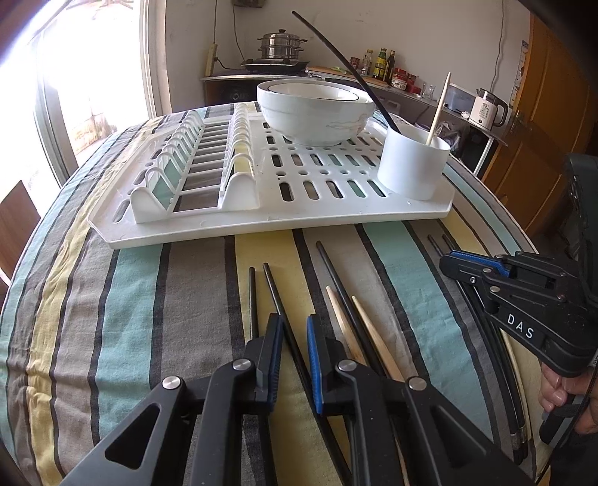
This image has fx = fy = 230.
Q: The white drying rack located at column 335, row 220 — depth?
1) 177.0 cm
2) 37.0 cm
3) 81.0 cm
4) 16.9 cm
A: 4)
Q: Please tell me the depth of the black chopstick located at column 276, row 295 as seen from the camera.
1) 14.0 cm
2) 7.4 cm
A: 1)
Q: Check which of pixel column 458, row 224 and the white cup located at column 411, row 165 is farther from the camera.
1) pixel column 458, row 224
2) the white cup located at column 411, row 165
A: 1)
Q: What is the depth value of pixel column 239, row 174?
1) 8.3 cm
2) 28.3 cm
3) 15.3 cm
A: 3)
